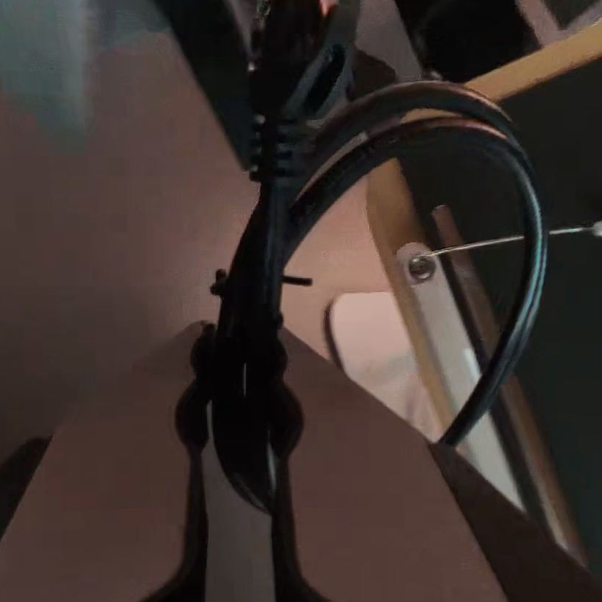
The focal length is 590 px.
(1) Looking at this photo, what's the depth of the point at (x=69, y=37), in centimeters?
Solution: 7.1
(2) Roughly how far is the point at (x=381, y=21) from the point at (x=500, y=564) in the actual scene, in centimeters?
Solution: 63.3
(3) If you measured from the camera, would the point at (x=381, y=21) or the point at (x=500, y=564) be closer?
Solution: point at (x=500, y=564)
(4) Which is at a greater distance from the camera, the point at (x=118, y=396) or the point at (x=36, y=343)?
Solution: point at (x=36, y=343)
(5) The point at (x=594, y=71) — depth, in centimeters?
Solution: 28.9
